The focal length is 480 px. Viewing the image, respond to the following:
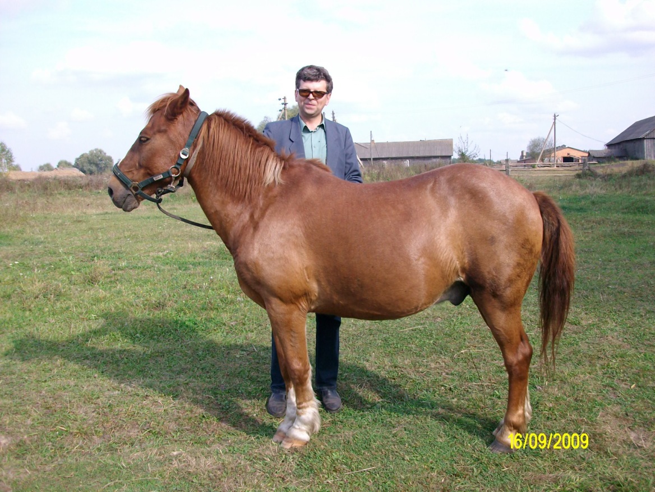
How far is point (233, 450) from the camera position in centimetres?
343

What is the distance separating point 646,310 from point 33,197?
23.8 meters

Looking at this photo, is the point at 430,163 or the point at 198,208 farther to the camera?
the point at 430,163

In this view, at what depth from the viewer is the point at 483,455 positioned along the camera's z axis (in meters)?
3.27

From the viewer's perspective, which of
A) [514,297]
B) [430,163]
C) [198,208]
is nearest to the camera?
[514,297]

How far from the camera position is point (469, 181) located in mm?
3238

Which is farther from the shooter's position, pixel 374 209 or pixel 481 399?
pixel 481 399

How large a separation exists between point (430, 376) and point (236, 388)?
1.84 meters

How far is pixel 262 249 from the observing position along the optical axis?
3338 mm

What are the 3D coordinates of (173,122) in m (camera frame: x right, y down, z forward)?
(-1.12, -0.89, 3.48)

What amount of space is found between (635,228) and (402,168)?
17967 millimetres

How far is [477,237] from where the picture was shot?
3162 millimetres

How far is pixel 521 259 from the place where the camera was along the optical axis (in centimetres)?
318

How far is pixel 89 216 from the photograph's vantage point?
59.6ft

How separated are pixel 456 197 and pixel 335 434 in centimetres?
198

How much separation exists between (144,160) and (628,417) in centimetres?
407

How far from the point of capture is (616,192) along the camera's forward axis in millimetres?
17250

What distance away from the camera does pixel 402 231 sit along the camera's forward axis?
321 cm

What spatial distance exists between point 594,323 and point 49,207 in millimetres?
20313

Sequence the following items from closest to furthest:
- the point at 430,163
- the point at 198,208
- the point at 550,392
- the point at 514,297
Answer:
the point at 514,297
the point at 550,392
the point at 198,208
the point at 430,163

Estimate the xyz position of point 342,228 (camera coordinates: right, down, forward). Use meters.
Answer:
(0.11, -0.12, 3.29)

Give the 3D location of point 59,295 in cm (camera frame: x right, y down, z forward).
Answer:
(-378, 70, 676)
